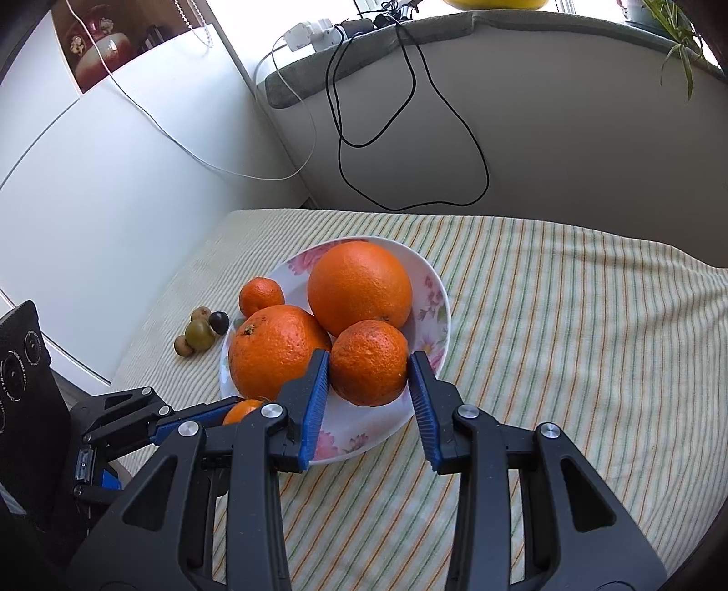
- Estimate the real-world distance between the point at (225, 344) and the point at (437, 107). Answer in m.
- 0.402 m
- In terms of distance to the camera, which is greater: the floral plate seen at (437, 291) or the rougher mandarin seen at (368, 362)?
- the floral plate
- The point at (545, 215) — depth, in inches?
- 15.2 in
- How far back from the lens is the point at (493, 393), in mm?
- 142 mm
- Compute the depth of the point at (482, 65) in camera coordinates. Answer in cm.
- 25.5 cm
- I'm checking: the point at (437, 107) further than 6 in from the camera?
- yes
